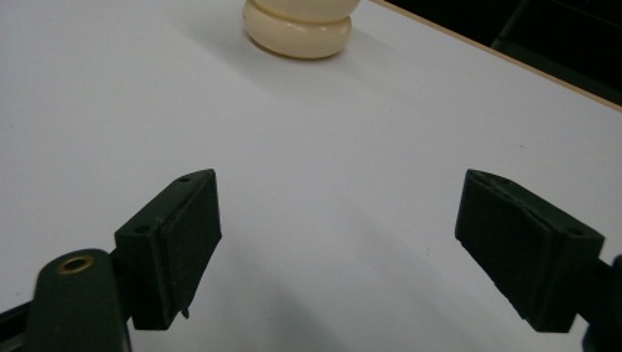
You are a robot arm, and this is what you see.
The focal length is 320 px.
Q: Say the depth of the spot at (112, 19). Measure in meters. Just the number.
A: 0.28
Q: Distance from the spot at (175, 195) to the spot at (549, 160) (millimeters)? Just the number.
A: 274
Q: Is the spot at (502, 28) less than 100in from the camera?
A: yes
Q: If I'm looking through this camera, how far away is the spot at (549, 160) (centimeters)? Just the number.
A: 24
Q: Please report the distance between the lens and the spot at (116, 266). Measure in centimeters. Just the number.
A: 7
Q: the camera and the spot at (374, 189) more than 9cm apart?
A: yes
